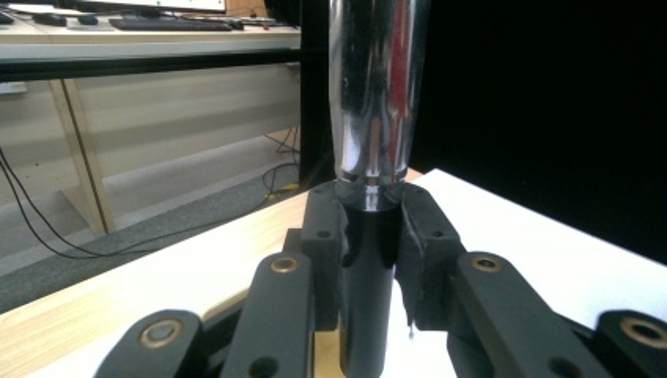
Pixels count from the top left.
[request] Judging by depth only, is the black handle at (365, 290) nearer to the viewer than the chrome ferrule at (375, 87)? Write 1 for yes and 0 for no.
[reply] 0
[request] Looking at this photo, would you say the spot at (129, 37) is nearer to the camera than the spot at (176, 174)? Write 1 for yes and 0 for no.
[reply] 1
[request] Using depth, how far is the black handle at (365, 290) from the spot at (54, 199)? Reply in plain English.
[reply] Measured point to point, the black handle at (365, 290) and the spot at (54, 199) are 62.6 inches apart.
[request] Which is further into the scene, the spot at (496, 290) or the spot at (54, 199)? Reply in plain English.
[reply] Of the pair the spot at (496, 290) and the spot at (54, 199), the one farther out is the spot at (54, 199).
[request] How far off is the spot at (44, 348) from whoever took this picture? Reply in plain English.
[reply] The depth of the spot at (44, 348) is 10.9 inches.
[request] In this picture, how far from the camera is the spot at (51, 257)? Reply in plain English.
[reply] The spot at (51, 257) lies at roughly 48.0 inches from the camera.
[request] Say whether the spot at (183, 276) is located less than 20 inches from the camera that shot this. Write 1 for yes and 0 for no.
[reply] 1
[request] how far is the spot at (183, 276) from the chrome ferrule at (375, 87) in real life
Reply in plain English.
[reply] Between the chrome ferrule at (375, 87) and the spot at (183, 276), the distance is 14.0 inches.
